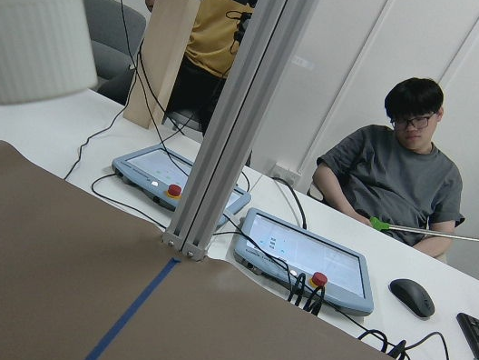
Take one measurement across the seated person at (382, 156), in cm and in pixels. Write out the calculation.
Actual size ≈ 50.3 cm
Opposite edges: (318, 158), (446, 155)
Size in the image = √((446 − 318)² + (158 − 155)²) = 128 px
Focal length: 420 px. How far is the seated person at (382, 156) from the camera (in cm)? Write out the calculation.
Distance from the camera = focal length × actual size / size in the image = 420 × 50.3 / 128 = 165.0 cm
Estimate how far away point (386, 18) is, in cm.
211.2
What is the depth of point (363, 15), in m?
2.139
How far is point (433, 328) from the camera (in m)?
0.901
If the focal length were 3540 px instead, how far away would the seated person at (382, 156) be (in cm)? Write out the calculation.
Distance from the camera = focal length × actual size / size in the image = 3540 × 50.3 / 128 = 1391.1 cm
